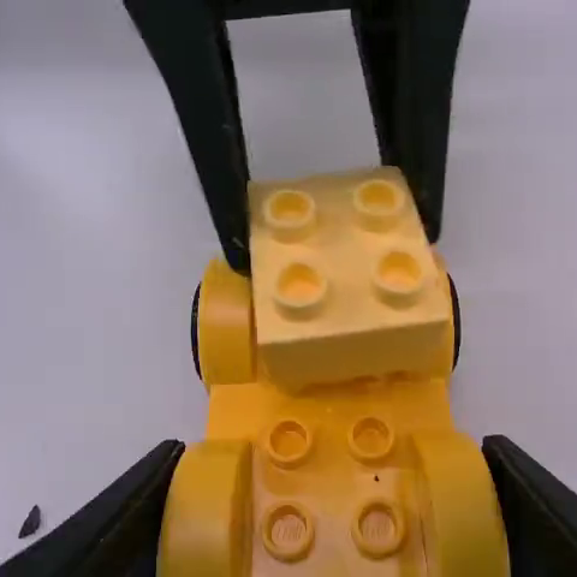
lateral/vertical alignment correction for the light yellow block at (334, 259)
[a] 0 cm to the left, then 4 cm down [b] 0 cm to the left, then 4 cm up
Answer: [b]
